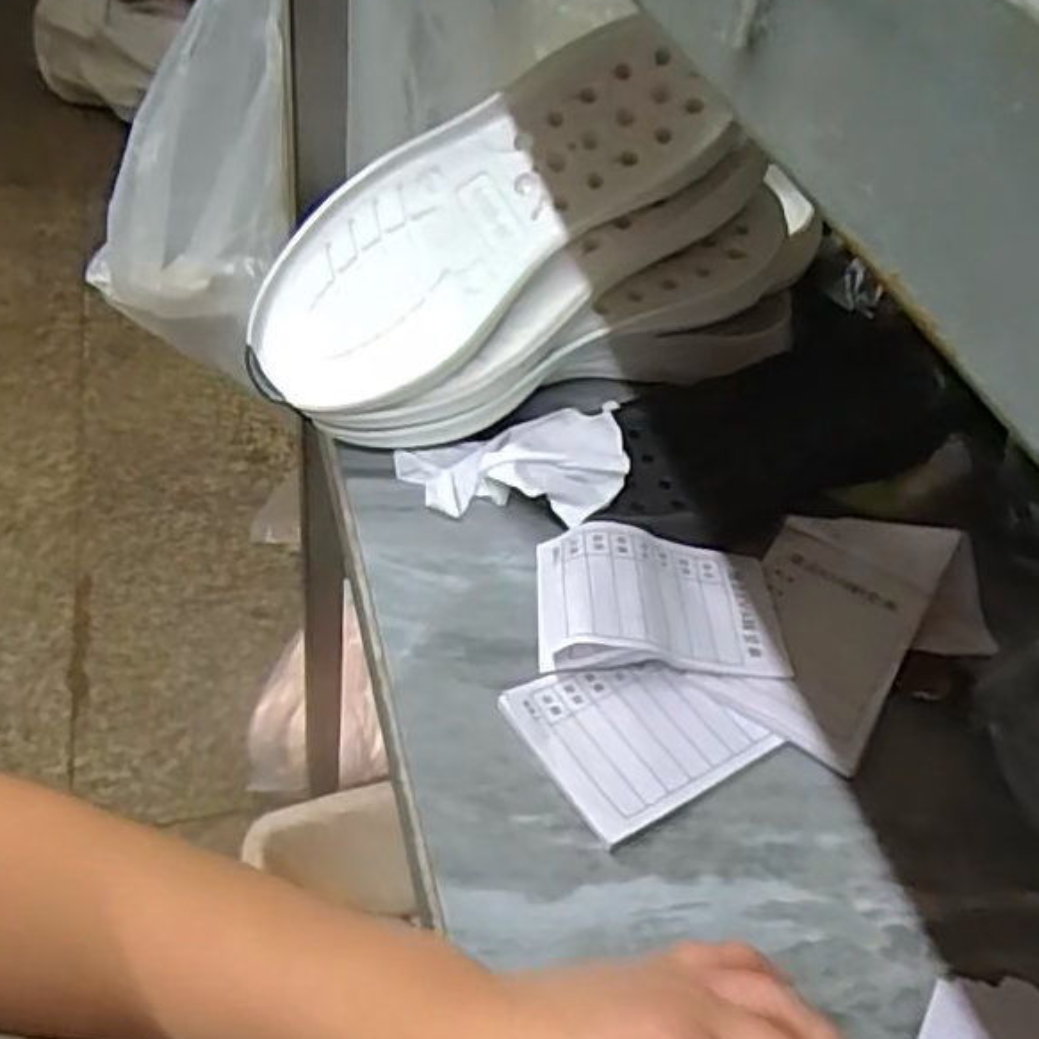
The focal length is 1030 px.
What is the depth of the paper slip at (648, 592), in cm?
51.5
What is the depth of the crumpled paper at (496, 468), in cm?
57.3
